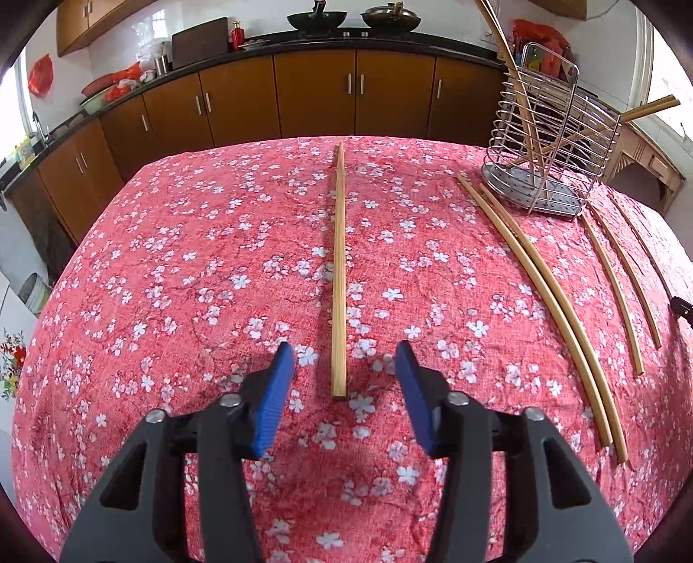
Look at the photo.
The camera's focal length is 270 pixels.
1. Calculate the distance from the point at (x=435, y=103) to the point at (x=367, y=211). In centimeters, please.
125.9 cm.
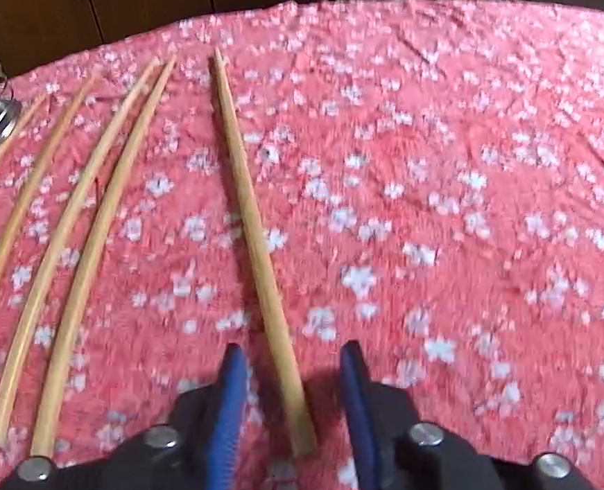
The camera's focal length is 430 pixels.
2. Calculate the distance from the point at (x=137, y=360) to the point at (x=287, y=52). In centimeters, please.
22.2 cm.
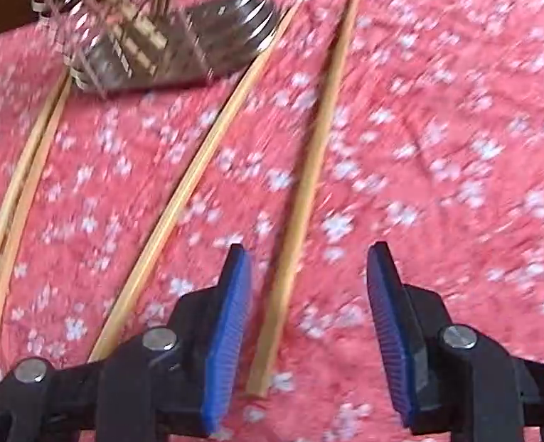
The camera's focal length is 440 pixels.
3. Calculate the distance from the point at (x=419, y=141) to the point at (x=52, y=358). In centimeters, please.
18.8 cm.
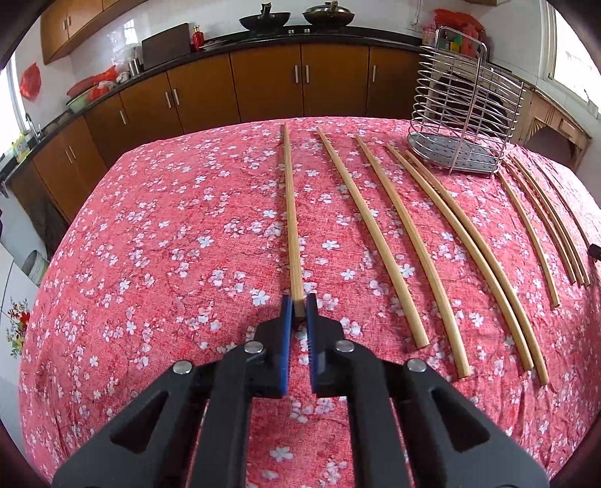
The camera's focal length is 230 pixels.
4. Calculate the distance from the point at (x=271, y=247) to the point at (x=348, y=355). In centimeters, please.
9.7 cm.
